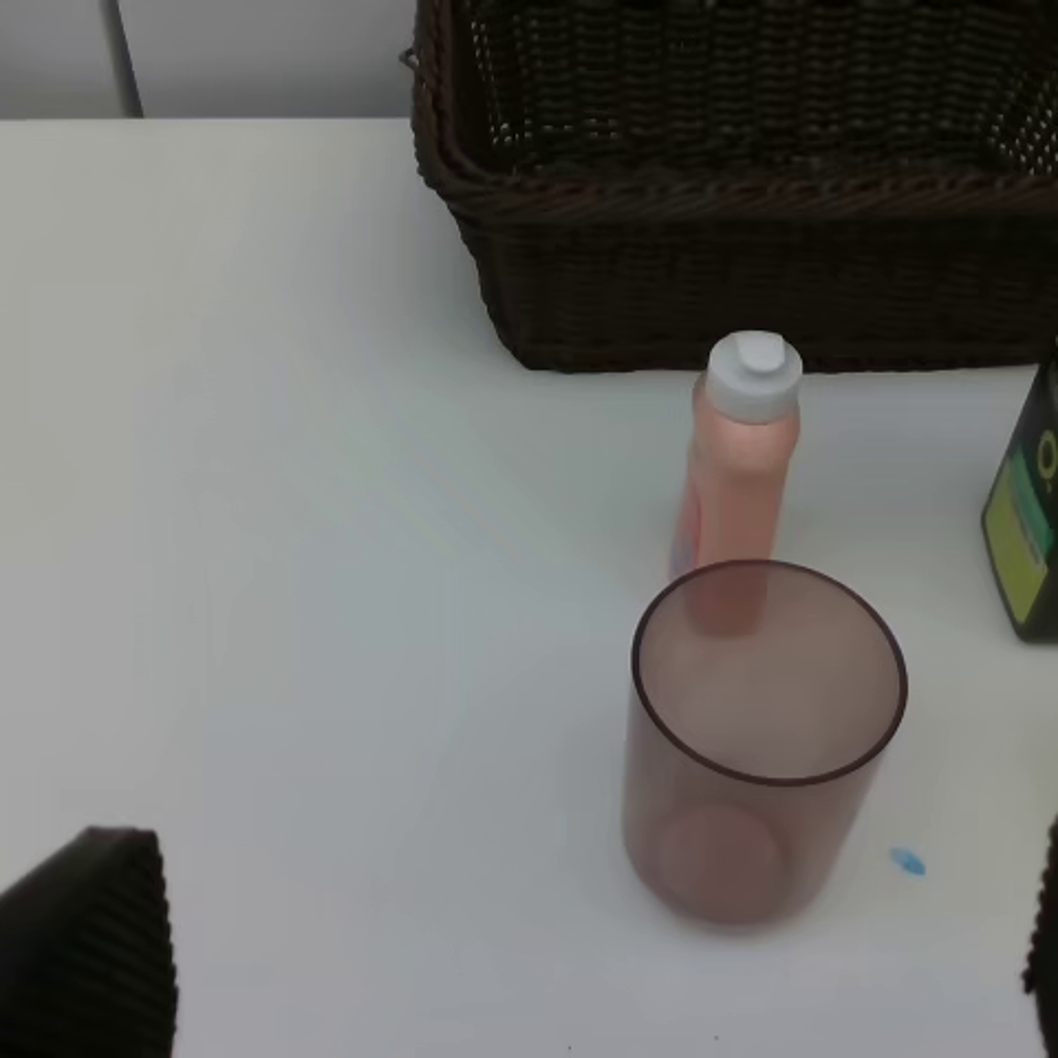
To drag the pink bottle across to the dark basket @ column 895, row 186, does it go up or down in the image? up
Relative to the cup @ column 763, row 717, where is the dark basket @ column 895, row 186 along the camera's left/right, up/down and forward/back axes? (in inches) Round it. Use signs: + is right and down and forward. (2, -7, 4)
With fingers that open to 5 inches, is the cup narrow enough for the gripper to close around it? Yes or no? Yes
